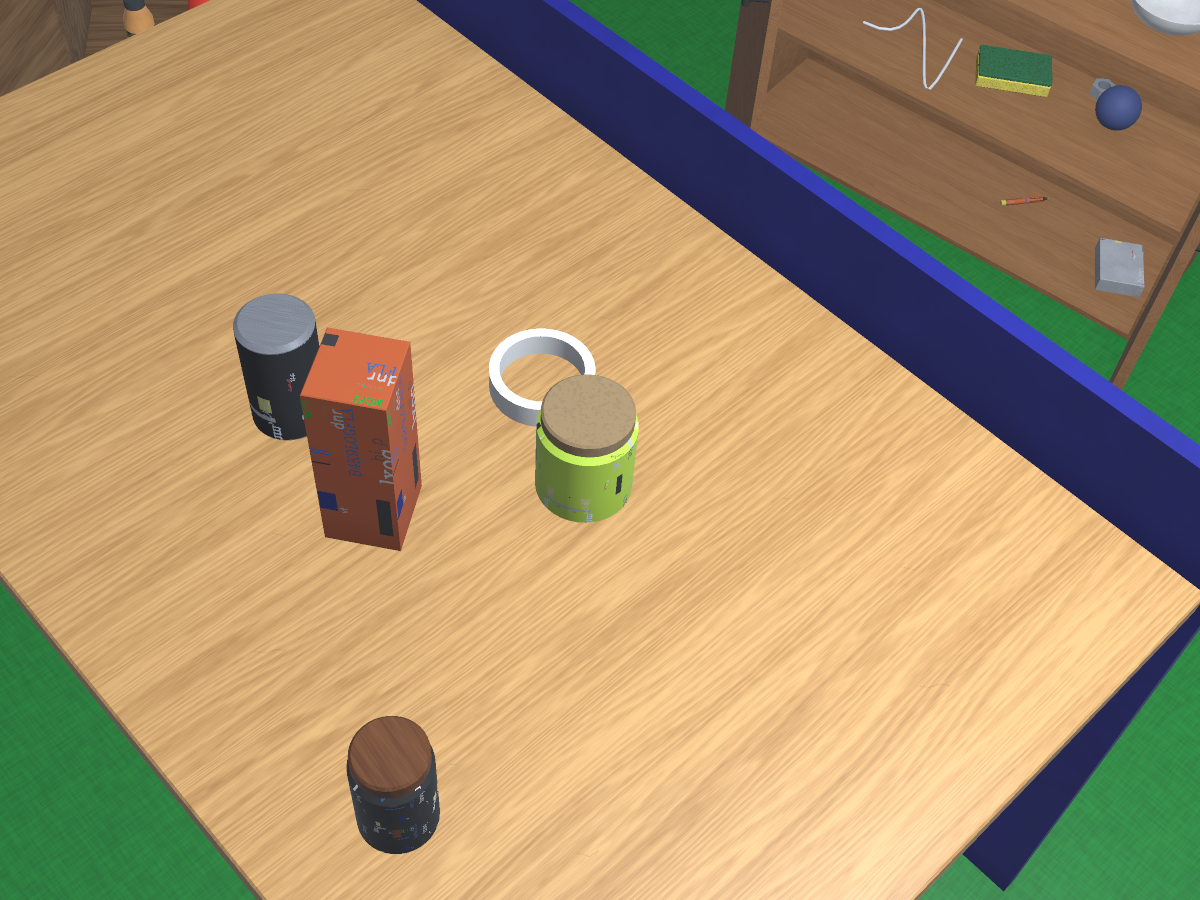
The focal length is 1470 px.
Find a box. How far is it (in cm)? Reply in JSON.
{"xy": [363, 437], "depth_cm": 109.5}
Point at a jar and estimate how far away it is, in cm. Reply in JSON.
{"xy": [585, 448], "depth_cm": 115.5}
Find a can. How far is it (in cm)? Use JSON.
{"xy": [276, 360], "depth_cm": 118.6}
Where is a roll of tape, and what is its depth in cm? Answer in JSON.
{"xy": [526, 347], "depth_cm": 133.8}
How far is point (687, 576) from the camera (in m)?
1.21
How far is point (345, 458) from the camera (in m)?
1.12
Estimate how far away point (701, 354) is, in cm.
135.8
